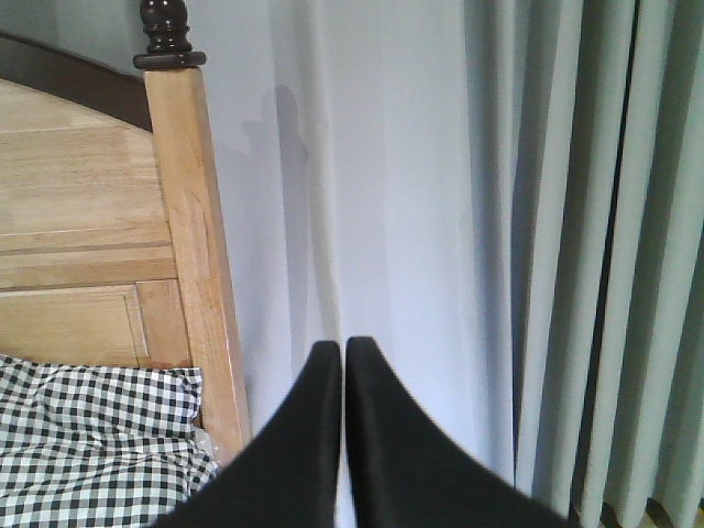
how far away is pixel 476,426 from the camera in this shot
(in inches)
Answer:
Approx. 37.1 in
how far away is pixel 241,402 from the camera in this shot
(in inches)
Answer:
Approx. 34.6 in
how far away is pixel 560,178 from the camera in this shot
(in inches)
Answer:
Approx. 36.9 in
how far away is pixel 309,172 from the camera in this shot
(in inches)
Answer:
Approx. 33.6 in
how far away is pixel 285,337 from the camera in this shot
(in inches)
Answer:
Approx. 37.2 in
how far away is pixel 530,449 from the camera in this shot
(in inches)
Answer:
Approx. 43.2 in
